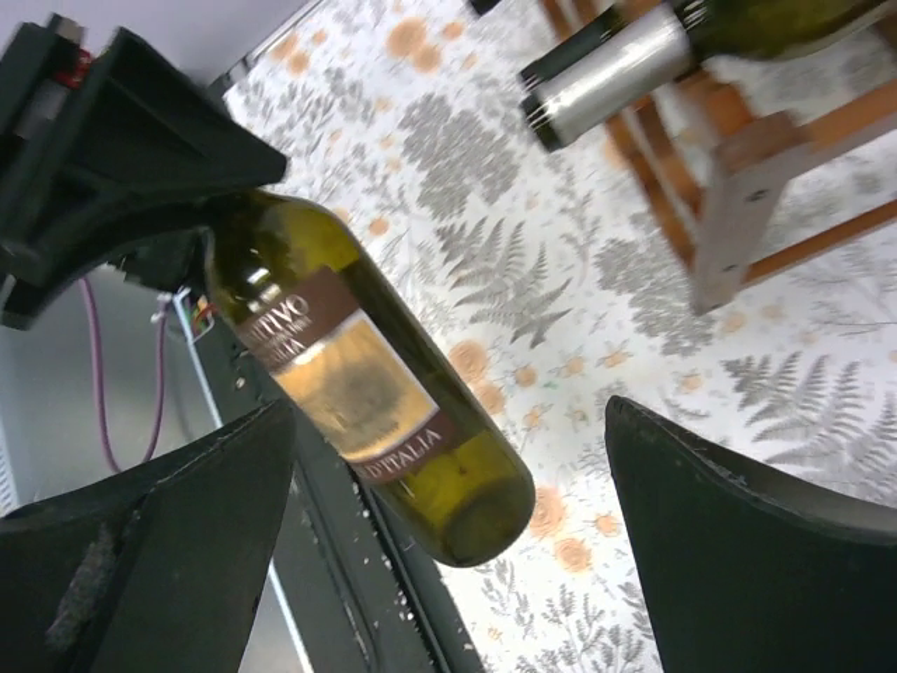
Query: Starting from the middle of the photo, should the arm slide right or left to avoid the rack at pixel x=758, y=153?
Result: Left.
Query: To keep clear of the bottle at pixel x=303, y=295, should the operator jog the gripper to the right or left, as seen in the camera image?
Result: Right.
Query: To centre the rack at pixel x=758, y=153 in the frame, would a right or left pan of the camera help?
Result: Right.
